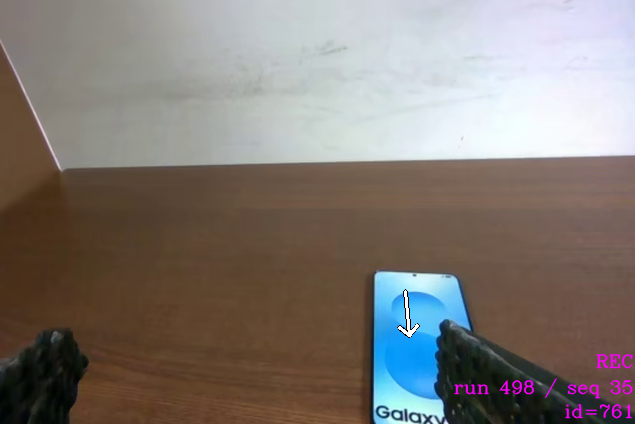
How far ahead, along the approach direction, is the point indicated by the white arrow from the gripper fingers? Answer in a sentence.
For the fingertips to be even with the point indicated by the white arrow, the arm must advance 0.151 metres.
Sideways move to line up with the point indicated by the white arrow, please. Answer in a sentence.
For the fingers to line up with the point indicated by the white arrow, the hand should shift 0.114 metres right.
